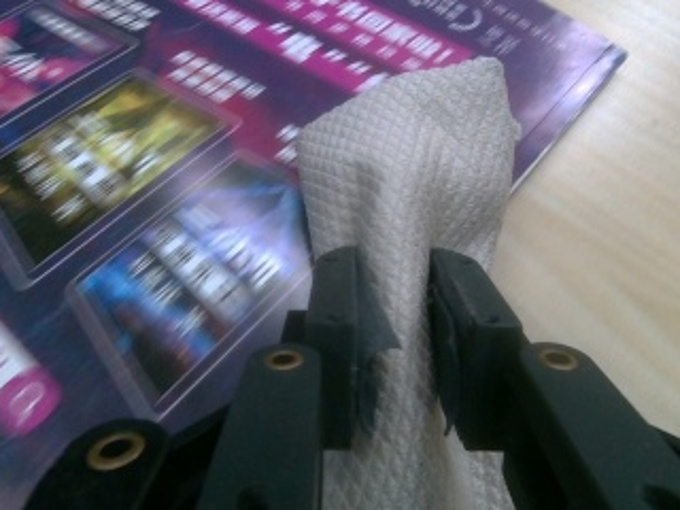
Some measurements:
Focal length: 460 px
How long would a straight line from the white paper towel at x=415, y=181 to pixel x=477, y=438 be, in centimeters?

4.5

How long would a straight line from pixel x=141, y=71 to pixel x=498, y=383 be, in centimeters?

13.9

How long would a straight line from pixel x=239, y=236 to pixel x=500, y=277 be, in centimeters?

7.2

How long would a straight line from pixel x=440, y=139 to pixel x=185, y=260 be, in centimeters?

6.9

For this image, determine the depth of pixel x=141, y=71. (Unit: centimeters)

14.6

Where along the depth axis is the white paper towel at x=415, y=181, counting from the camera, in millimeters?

86

